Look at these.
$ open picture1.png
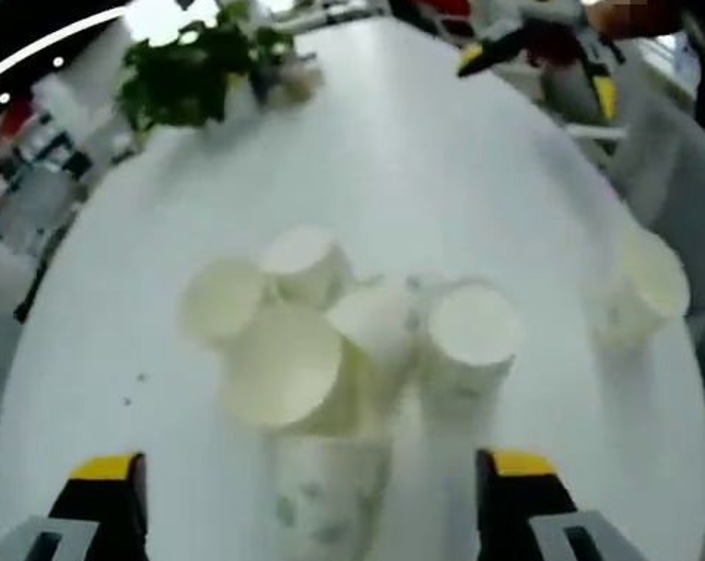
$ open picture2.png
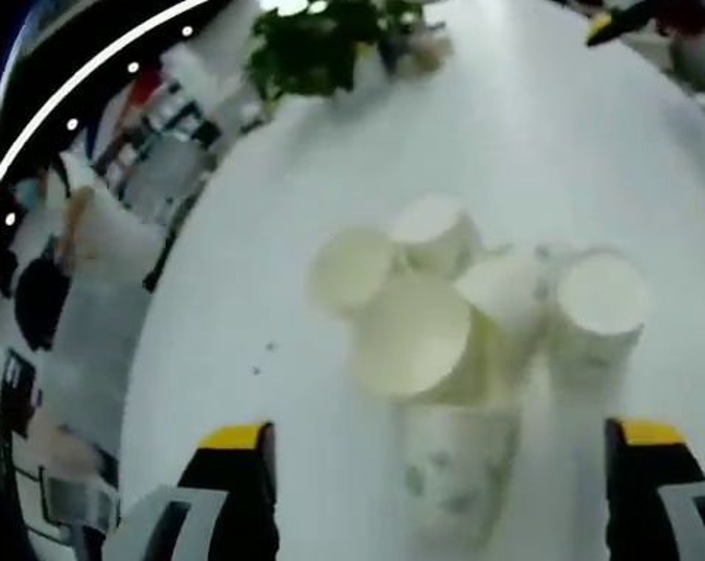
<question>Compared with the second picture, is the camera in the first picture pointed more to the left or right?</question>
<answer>Right.</answer>
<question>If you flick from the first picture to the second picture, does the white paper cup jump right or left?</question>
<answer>Right.</answer>
